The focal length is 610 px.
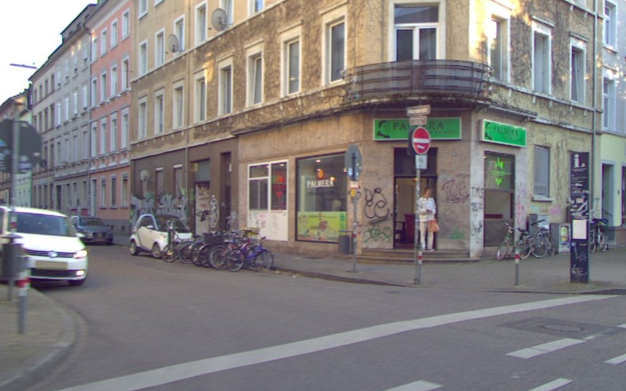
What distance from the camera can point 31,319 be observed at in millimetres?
8351

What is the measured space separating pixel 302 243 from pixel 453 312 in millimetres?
11466

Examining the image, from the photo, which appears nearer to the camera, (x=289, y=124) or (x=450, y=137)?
(x=450, y=137)

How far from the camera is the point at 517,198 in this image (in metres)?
19.3

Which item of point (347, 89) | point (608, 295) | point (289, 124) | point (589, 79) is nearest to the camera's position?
point (608, 295)

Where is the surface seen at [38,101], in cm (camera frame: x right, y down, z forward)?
(-2615, -862, 5660)

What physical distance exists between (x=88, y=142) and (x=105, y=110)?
4.43 metres

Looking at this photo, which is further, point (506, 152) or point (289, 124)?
point (289, 124)

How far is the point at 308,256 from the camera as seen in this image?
1917 centimetres

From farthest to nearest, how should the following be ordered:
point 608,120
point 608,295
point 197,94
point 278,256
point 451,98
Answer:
point 197,94
point 608,120
point 278,256
point 451,98
point 608,295

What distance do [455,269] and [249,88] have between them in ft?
38.9

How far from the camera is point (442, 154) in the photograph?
17.7 meters

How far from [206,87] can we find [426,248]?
1394 cm

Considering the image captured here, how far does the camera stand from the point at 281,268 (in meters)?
17.4

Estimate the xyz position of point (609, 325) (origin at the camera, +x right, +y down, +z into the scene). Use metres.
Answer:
(3.98, 1.69, 8.29)

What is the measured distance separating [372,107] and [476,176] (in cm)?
356

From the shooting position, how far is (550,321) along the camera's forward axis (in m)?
8.61

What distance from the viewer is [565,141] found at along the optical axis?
21.8 meters

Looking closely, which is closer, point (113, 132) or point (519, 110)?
point (519, 110)

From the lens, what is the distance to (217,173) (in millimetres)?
25944

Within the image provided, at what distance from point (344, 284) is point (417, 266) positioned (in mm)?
1949

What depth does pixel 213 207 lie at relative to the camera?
26.2m

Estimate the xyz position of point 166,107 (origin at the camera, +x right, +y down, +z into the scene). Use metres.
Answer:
(-7.56, -4.34, 30.81)
